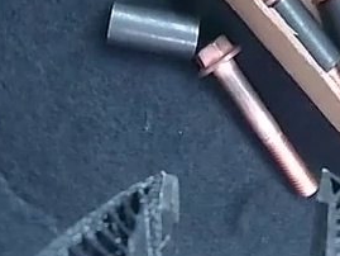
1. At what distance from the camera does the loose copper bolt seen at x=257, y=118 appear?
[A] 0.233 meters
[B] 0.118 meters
A
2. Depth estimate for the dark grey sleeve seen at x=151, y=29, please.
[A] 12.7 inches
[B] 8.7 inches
B
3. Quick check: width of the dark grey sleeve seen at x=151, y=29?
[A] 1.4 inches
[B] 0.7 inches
B
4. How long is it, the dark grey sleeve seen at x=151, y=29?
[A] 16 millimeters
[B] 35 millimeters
B
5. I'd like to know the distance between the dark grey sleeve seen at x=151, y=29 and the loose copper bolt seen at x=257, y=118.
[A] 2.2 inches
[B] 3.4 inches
A
